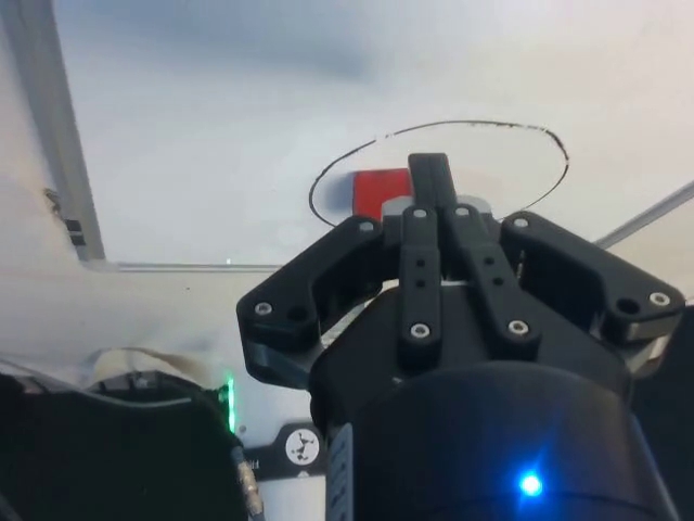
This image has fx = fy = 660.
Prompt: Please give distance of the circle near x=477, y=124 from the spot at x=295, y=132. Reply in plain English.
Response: My estimate is 0.090m.

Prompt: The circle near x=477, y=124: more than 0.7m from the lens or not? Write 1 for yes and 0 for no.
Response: 0

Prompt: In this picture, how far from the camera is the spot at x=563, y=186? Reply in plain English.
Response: Looks like 0.405m.

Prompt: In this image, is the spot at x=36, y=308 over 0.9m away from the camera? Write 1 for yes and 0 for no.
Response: 0

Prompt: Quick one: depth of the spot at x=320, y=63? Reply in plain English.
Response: Roughly 0.272m.

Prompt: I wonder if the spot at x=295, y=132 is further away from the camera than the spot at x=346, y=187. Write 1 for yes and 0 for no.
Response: 0

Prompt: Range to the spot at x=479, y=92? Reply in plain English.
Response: About 0.300m.

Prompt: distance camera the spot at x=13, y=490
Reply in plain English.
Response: It's 0.903m away.

